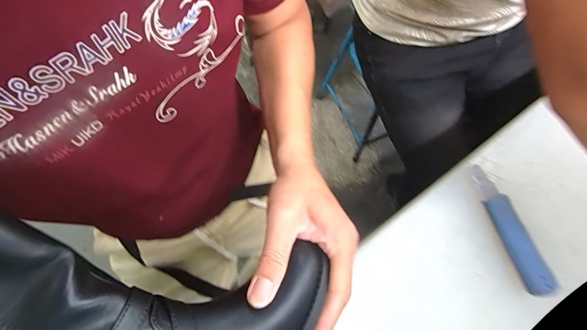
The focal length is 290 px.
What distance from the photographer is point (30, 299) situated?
165mm

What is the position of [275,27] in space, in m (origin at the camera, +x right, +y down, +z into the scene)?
(-0.022, -0.165, 0.346)

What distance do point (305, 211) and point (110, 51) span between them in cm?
18.0

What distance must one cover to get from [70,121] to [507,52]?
2.321ft

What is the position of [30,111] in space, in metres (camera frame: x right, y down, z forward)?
(-0.163, -0.033, 0.178)

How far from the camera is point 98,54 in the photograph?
0.182 metres

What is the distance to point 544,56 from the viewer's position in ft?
0.830

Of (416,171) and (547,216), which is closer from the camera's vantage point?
(547,216)

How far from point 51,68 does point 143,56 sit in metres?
0.053

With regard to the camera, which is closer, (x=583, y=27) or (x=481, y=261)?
(x=583, y=27)

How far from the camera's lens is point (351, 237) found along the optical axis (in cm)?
23.9

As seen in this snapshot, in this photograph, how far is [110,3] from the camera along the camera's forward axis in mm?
172

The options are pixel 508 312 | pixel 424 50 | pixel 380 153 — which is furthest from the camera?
pixel 380 153

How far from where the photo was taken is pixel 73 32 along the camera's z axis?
0.167m

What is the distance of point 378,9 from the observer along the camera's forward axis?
0.563m

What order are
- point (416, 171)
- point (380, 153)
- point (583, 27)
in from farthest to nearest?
point (380, 153)
point (416, 171)
point (583, 27)

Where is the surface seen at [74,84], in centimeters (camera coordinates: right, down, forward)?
(-14.0, -5.1, 18.5)

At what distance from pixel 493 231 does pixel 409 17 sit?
1.321ft

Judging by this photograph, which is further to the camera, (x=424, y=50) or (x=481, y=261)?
(x=424, y=50)

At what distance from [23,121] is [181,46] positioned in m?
0.111

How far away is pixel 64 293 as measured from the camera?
168mm

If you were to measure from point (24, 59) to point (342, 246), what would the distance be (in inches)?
9.38

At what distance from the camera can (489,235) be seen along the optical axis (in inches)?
13.80
